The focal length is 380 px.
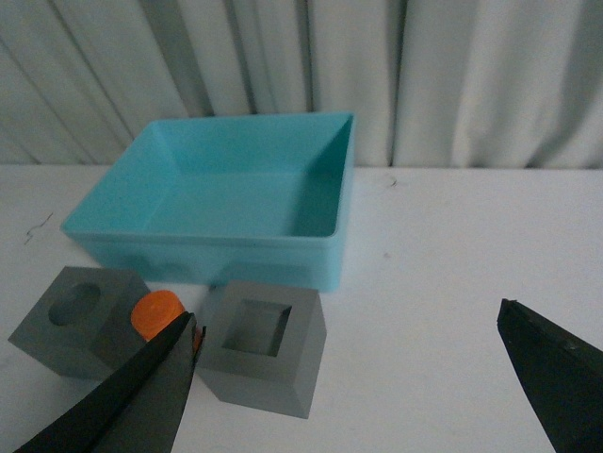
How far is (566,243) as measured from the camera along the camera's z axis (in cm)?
43.7

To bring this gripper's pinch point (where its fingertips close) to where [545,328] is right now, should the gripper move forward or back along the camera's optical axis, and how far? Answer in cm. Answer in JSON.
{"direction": "back", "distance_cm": 1.9}

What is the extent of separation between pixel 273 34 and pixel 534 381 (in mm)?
462

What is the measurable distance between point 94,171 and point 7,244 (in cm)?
18.6

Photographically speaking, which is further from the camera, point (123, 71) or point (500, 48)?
point (123, 71)

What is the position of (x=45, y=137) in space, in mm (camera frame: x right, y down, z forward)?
(-460, -168, 666)

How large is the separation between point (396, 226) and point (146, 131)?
0.391 metres

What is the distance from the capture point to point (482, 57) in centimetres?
42.9

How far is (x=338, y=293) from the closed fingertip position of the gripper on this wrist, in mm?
337

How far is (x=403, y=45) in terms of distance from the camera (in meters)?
0.433

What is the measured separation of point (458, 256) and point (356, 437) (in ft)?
0.776

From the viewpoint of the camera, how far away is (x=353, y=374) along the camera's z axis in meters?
0.366

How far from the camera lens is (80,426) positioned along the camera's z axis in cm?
6.7

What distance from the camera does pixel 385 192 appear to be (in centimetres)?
53.6

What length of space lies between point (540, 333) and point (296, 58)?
46.6cm

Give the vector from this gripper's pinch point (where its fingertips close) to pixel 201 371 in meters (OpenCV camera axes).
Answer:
(-0.091, 0.093, 0.208)

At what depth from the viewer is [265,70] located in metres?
0.488

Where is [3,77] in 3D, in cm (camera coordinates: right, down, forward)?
(-46.7, -23.9, 58.1)

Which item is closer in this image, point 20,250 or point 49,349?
point 49,349

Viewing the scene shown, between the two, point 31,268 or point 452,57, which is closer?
point 452,57

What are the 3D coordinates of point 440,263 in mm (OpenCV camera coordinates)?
(163, 39, 441)

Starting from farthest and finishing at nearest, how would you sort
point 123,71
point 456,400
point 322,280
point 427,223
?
1. point 123,71
2. point 427,223
3. point 322,280
4. point 456,400

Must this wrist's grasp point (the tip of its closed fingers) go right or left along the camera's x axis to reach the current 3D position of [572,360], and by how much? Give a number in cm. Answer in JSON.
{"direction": "right", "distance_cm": 4.4}

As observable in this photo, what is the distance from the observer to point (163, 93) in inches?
21.86

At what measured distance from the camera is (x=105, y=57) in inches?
20.36

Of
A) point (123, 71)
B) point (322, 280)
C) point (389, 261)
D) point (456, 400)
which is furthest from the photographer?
point (123, 71)

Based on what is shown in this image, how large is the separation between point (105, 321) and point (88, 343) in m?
0.024
